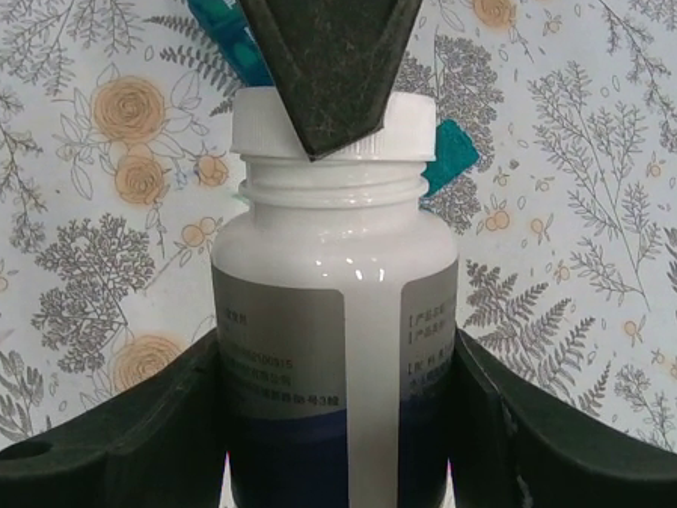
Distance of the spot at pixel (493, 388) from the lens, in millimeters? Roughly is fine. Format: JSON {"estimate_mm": 101}
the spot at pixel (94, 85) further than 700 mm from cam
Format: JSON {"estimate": false}
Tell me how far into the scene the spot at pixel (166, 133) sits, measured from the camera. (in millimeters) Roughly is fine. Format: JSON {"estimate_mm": 336}
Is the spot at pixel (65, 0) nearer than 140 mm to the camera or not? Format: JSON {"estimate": false}
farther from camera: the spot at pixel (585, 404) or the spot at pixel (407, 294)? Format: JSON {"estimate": "spot at pixel (585, 404)"}
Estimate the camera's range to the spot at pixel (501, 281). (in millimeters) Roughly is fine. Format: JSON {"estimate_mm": 358}
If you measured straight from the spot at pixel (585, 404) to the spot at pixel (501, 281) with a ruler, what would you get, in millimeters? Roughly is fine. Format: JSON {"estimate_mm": 92}
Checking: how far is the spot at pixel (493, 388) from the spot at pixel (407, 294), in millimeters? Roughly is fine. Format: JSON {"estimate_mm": 22}
